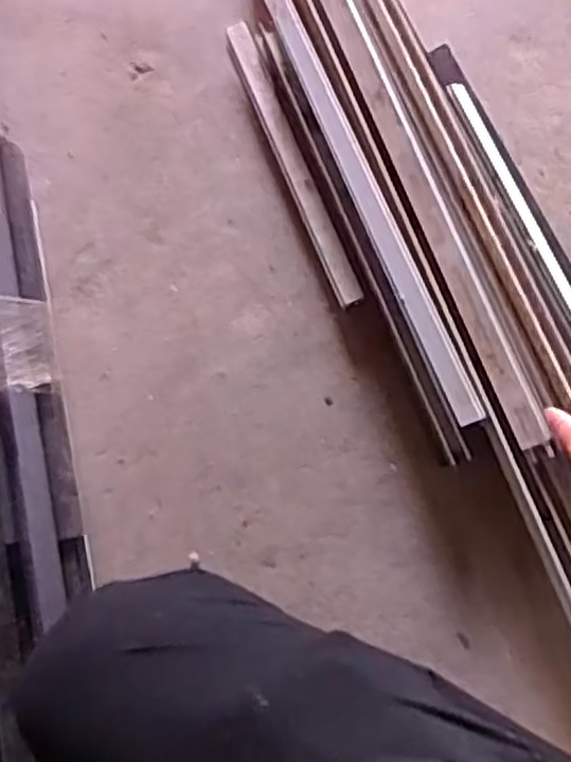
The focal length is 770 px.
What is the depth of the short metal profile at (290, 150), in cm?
80.5
